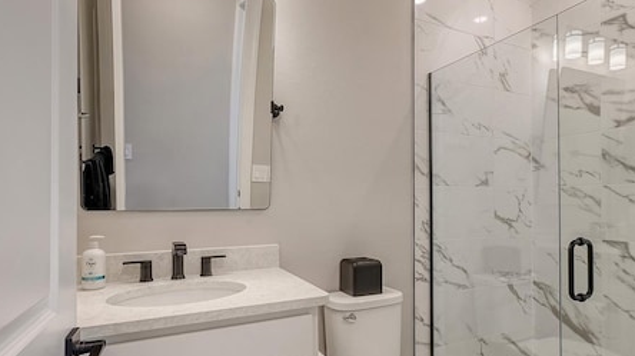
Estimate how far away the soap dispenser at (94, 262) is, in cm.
131.6
